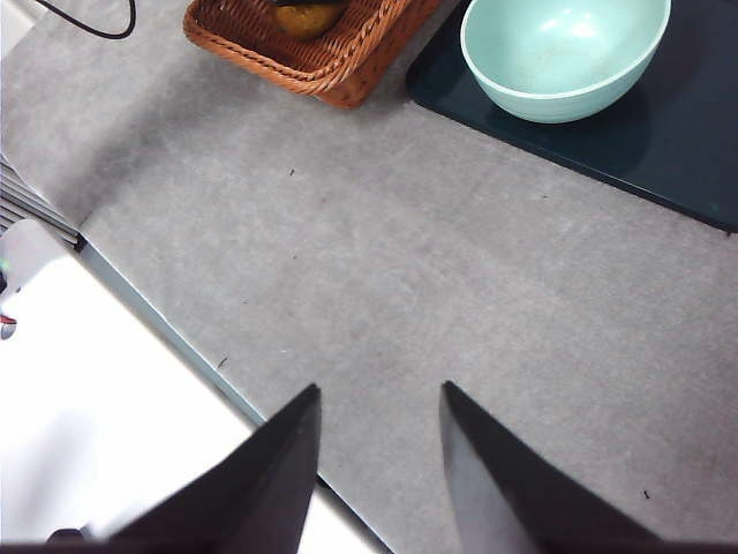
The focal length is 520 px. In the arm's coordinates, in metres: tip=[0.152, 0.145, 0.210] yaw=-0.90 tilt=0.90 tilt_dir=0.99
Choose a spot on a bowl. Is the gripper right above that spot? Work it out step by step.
Bowl: at (564, 53)
Going straight down, the gripper lands at: (507, 479)
Offset right in the picture ≈ 0.072 m
Offset up in the picture ≈ 0.282 m
Picture right, in the arm's axes = (cos(yaw), sin(yaw)) = (cos(-0.90), sin(-0.90)) = (0.622, -0.783)
Picture up, in the arm's axes = (-sin(yaw), cos(yaw)) = (0.783, 0.622)
Move = offset right · picture right + offset up · picture up = 0.072 · (0.622, -0.783) + 0.282 · (0.783, 0.622) = (0.266, 0.119) m
Target = tip + move = (0.152, 0.145) + (0.266, 0.119) = (0.418, 0.264) m
Distance to move = √(0.266² + 0.119²) = 0.291 m
Lined up (within 0.02 m)? 0.291 ≥ 0.02, so no
